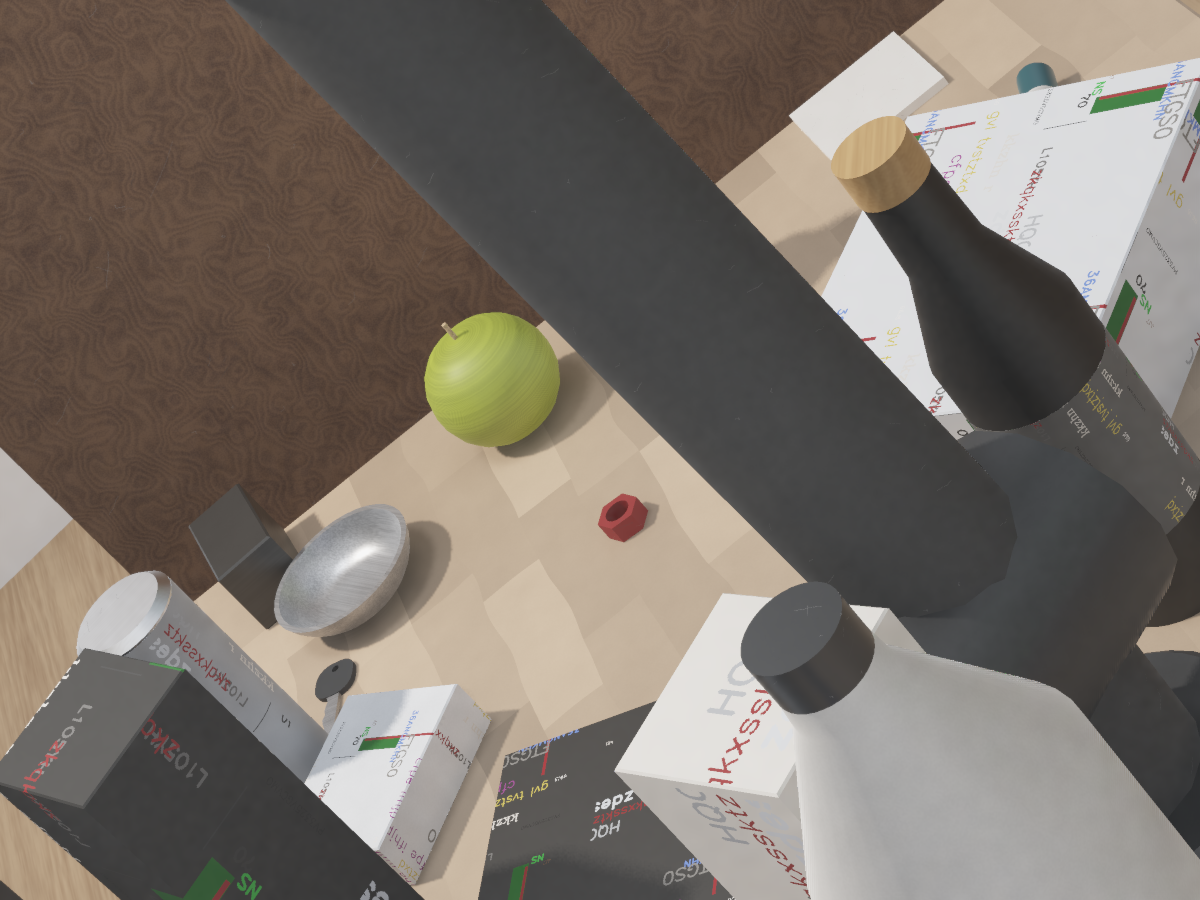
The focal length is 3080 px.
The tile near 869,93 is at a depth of 1.5 metres.
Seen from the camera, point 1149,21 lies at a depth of 1.4 metres.
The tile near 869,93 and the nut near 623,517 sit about 0.3 metres from each other.
